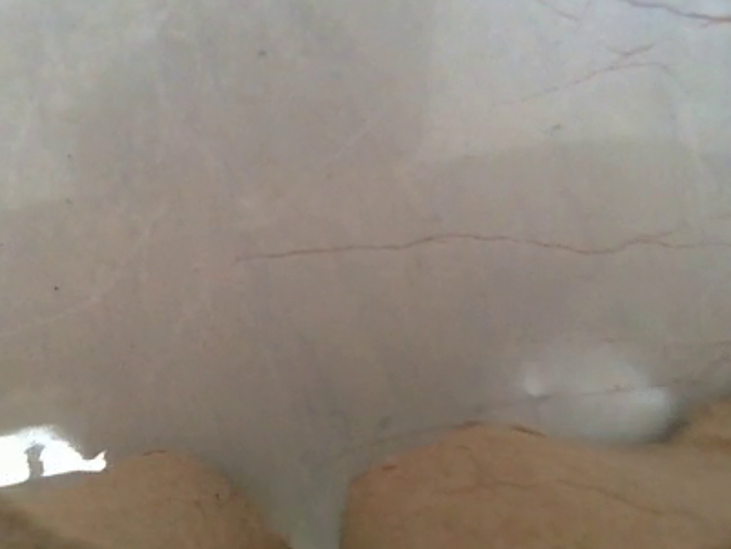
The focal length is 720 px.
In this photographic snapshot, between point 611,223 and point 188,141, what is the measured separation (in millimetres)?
50

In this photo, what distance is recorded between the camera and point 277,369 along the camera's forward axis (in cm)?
8.7

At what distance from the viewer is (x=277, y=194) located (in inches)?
3.22

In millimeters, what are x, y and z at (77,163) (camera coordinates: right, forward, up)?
(-32, 78, 12)

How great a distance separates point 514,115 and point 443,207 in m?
0.01

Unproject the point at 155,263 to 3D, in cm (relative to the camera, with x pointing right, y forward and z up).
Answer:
(-2.5, 8.2, 0.1)

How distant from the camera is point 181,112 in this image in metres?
0.08

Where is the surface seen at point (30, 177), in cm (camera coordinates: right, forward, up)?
(-3.8, 7.8, 1.1)

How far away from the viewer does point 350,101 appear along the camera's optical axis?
0.08 metres

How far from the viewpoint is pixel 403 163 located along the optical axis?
0.08 metres

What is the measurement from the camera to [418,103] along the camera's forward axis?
0.08m

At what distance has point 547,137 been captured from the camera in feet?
0.27

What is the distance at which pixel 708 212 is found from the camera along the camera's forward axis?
8.8 cm

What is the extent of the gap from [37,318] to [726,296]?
0.08 m

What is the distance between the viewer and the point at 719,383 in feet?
0.31

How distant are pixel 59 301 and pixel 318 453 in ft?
0.12

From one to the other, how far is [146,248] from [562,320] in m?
0.05

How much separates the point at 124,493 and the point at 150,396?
15 mm
